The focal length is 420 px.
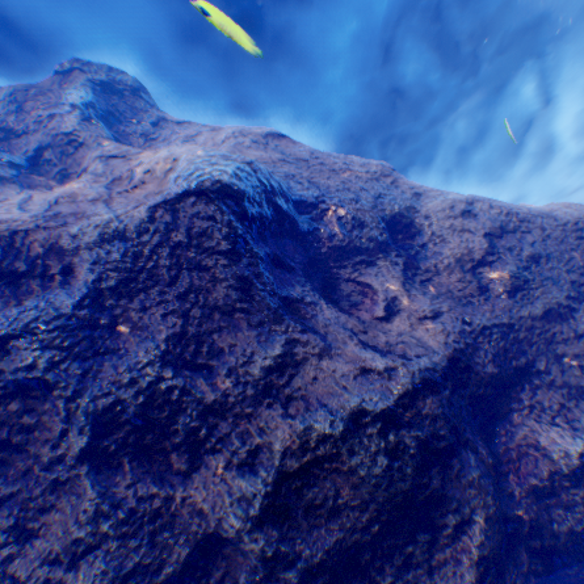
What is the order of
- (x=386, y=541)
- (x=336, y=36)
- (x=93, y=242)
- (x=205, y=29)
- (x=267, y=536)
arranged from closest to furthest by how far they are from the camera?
1. (x=267, y=536)
2. (x=386, y=541)
3. (x=93, y=242)
4. (x=205, y=29)
5. (x=336, y=36)

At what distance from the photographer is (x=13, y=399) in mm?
3480

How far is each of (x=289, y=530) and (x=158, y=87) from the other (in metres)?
7.42

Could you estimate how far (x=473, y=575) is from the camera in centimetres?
350

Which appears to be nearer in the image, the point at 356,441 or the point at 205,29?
the point at 356,441

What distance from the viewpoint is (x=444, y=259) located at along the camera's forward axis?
194 inches

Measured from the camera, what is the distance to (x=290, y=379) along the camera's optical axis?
3650 millimetres

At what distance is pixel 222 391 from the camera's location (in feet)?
11.8

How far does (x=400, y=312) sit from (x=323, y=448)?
183 centimetres

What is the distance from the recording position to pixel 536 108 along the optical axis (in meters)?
13.0

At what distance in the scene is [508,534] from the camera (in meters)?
3.87

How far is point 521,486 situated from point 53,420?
14.0ft

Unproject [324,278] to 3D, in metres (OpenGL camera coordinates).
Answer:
(0.41, 0.17, -4.97)

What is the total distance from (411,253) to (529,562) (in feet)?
11.1

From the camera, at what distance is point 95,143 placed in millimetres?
5698

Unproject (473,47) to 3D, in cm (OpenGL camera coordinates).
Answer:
(444, 598, -971)

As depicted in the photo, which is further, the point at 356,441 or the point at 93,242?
the point at 93,242

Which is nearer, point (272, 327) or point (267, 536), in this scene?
point (267, 536)

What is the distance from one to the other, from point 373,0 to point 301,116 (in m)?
2.68

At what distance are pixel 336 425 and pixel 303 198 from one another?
9.44ft

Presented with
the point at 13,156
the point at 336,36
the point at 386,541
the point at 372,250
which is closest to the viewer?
the point at 386,541

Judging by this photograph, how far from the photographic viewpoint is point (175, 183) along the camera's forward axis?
4260 mm

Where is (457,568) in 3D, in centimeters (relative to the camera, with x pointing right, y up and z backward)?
(142, -235, -354)
